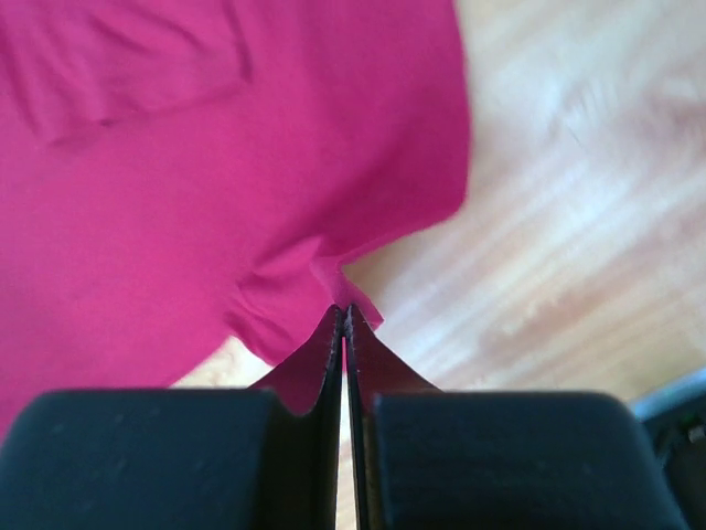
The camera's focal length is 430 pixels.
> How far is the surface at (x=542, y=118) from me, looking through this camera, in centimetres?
20.7 centimetres.
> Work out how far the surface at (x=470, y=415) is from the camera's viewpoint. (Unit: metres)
0.033 metres.
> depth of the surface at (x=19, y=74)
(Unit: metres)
0.272 metres.
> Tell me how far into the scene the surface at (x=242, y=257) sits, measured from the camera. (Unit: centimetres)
27.1 centimetres.
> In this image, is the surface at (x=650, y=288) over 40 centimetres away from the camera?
No.
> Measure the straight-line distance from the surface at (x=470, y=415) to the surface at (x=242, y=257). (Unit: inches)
9.9 inches.
